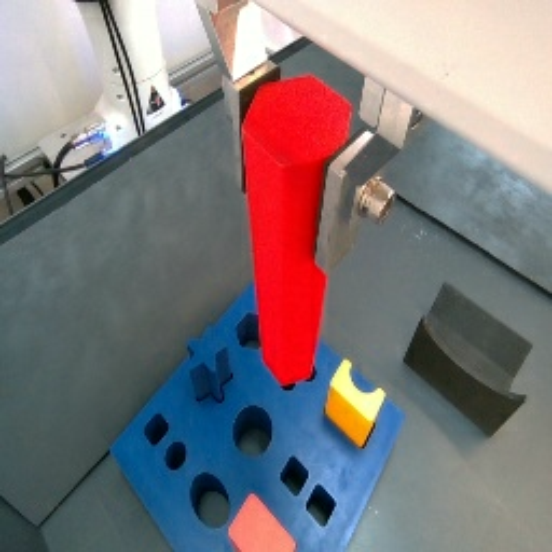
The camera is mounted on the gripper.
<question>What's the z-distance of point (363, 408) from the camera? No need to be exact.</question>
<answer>32 cm.</answer>
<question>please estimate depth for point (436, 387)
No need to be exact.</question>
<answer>43 cm.</answer>
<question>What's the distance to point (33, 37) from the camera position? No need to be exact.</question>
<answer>73 cm.</answer>
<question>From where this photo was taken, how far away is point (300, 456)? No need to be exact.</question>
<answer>35 cm.</answer>
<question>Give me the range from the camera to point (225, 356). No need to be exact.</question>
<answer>37 cm.</answer>
